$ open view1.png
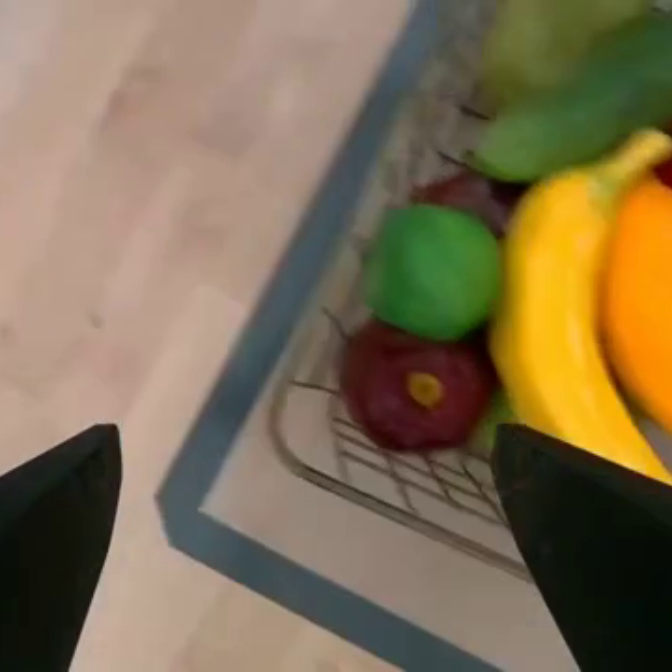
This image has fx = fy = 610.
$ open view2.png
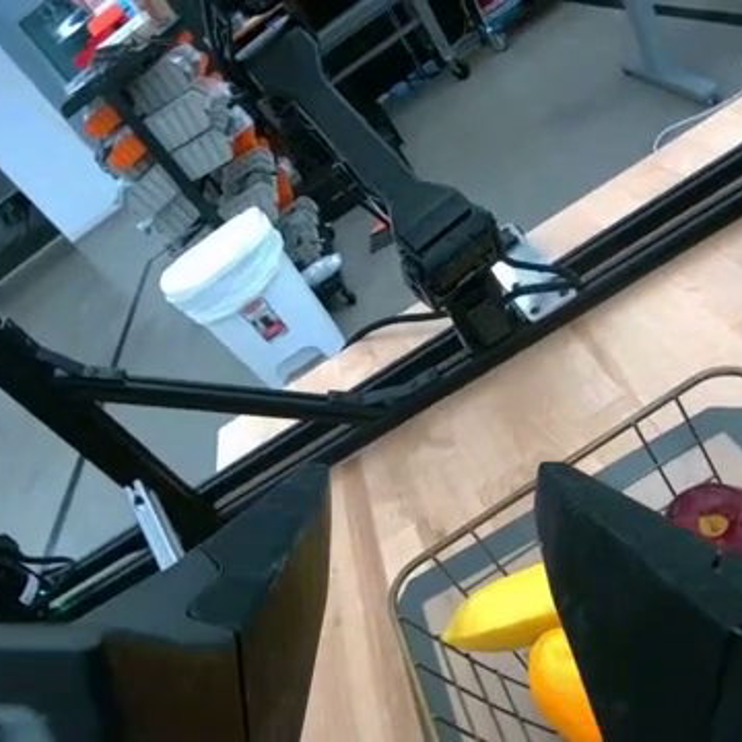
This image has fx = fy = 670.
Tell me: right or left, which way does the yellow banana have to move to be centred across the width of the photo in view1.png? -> left
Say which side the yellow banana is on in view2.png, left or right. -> right
